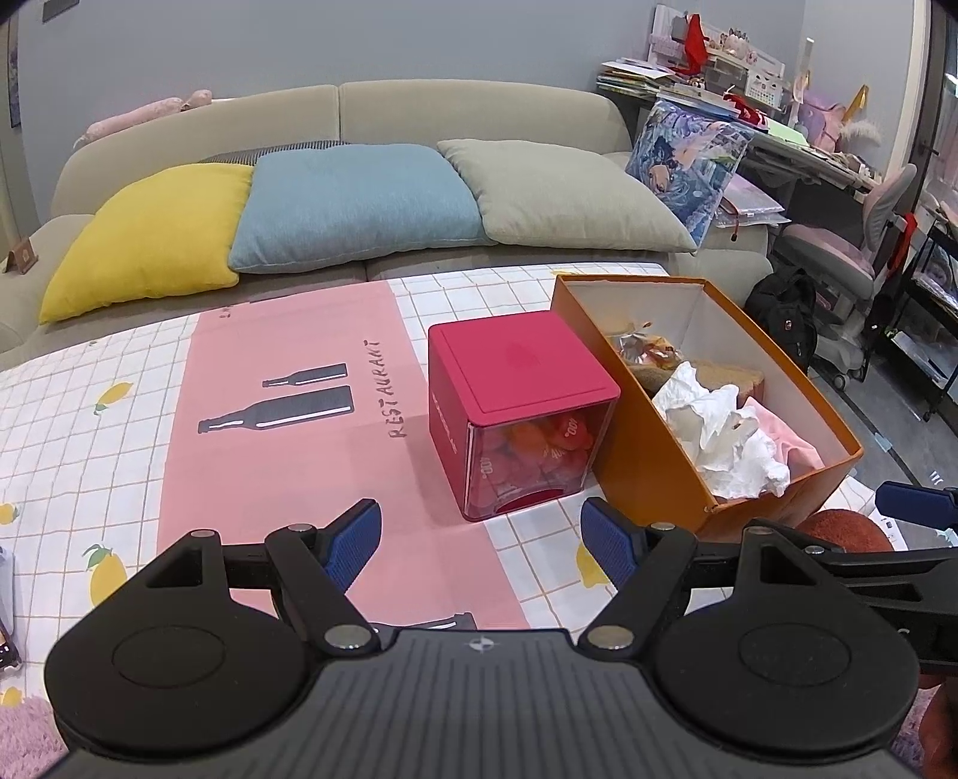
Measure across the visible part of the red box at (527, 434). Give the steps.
True size: about 15.9 cm
Endpoints: (512, 315), (537, 503)
Size in the image = sqrt((537 - 512)^2 + (503 - 315)^2) = 190 px
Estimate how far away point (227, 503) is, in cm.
34.7
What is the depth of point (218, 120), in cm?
93.3
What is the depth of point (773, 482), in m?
0.240
